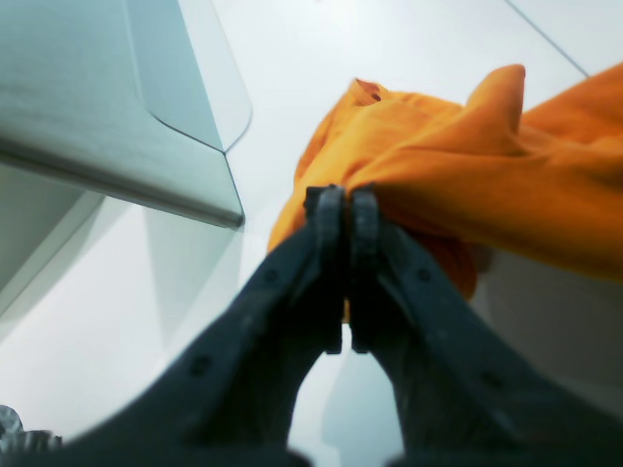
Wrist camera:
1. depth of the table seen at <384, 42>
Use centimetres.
That's 32.9 cm.
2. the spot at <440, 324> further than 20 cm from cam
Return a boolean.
false
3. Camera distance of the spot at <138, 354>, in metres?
About 0.442 m from the camera.
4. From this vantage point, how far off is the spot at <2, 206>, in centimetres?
65.7 cm, roughly.
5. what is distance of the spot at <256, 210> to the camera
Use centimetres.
The camera is 37.7 cm from the spot at <256, 210>.
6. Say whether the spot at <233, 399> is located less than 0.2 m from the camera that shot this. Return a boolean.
true
